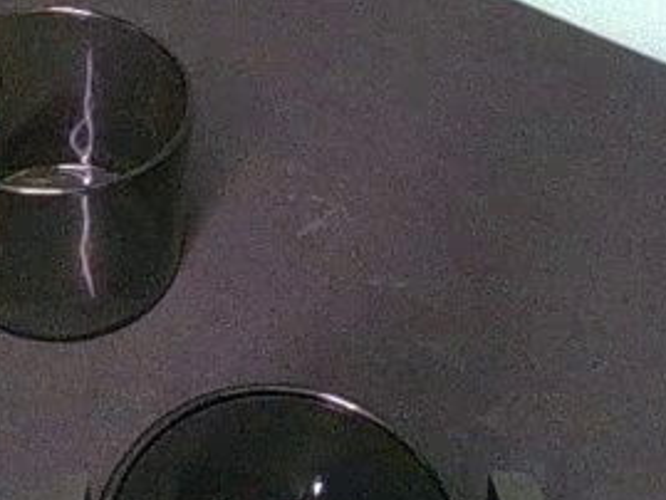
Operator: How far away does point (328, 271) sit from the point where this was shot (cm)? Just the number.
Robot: 27.7
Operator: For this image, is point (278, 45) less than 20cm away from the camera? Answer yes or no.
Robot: No.
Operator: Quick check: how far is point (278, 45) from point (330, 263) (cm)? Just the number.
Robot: 9.8
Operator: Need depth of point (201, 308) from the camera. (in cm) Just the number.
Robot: 26.1
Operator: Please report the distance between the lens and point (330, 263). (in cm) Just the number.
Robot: 27.8
